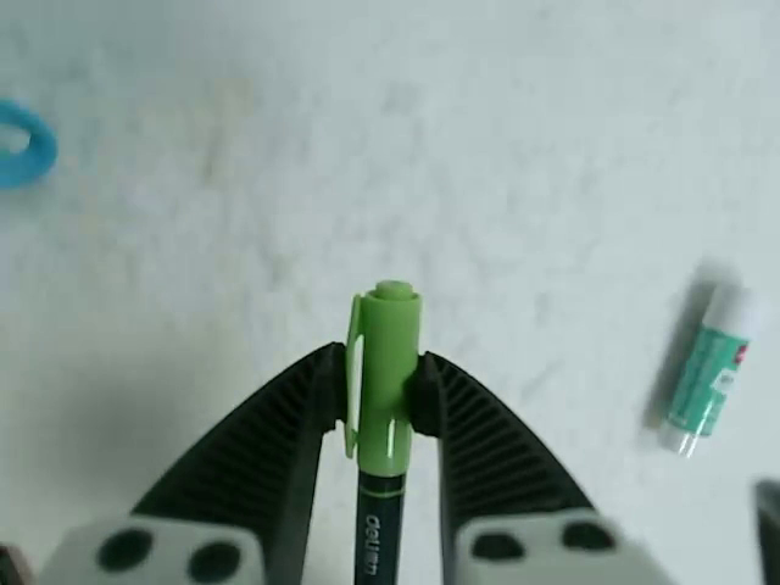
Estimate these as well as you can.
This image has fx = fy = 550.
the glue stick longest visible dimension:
82 mm
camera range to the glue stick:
245 mm
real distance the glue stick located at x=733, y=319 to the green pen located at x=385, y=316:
189 mm
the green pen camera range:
131 mm
